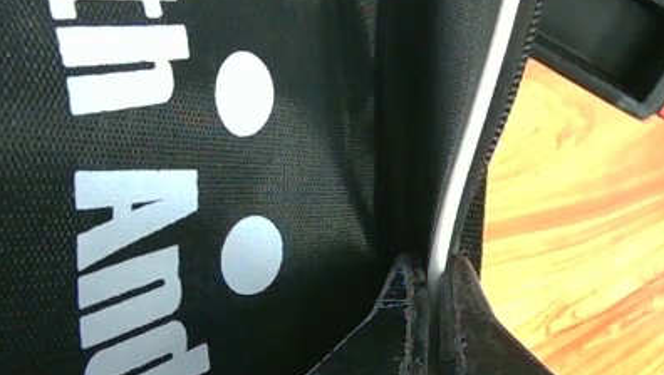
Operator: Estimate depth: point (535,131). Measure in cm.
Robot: The depth is 29.1cm.
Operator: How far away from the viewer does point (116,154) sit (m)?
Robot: About 0.134m from the camera.
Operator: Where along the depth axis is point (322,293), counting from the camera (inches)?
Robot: 6.1in, roughly.
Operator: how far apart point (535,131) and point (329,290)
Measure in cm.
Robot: Straight line: 16.6cm.
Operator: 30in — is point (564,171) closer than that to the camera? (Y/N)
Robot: Y
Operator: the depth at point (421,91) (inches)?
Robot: 5.5in or so.
